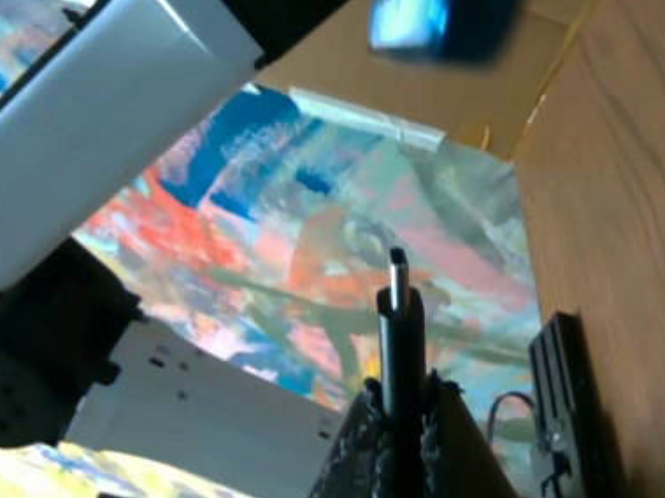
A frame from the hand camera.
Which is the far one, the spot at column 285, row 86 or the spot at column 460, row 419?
the spot at column 285, row 86
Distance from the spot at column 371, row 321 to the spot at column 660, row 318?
around 0.789 metres
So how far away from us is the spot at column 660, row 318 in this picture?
around 0.398 metres
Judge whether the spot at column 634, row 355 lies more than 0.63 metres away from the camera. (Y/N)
N
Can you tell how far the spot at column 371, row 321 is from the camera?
around 1.165 metres
